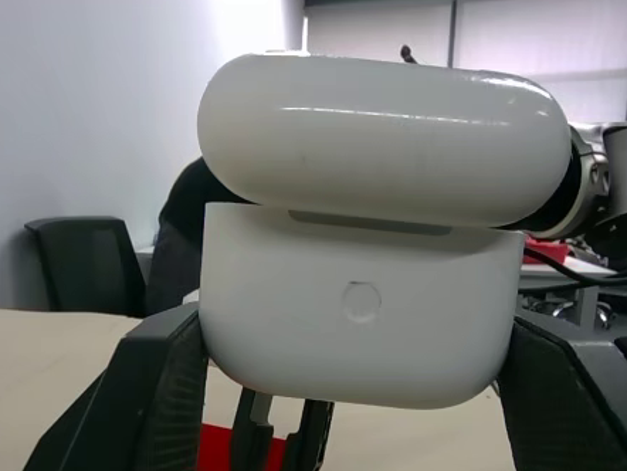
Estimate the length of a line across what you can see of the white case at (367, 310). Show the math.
Actual size ≈ 5.0 cm
Edges: (199, 293), (512, 326)
Size in pixels = sqrt((512 - 199)^2 + (326 - 293)^2) = 315 px
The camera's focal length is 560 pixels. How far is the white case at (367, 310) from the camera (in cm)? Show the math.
Distance = focal length * actual size / size in pixels = 560 * 5.0 / 315 = 8.9 cm
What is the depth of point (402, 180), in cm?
7.5
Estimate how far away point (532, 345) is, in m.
0.08
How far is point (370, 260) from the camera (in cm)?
8.6
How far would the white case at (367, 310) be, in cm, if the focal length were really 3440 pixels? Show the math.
Distance = focal length * actual size / size in pixels = 3440 * 5.0 / 315 = 54.6 cm
